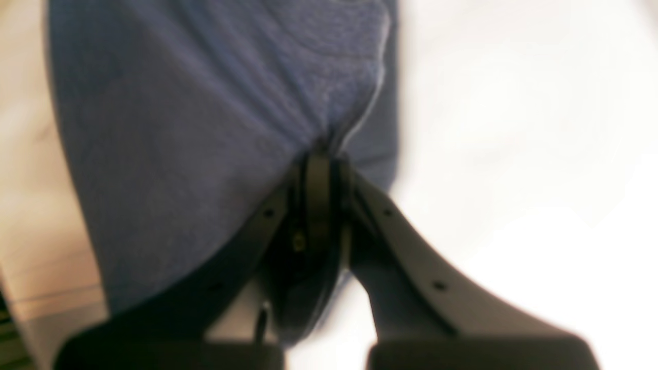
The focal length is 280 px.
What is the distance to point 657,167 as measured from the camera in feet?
0.780

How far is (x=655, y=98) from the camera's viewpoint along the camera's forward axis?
0.797ft

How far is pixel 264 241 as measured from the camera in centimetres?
7.3
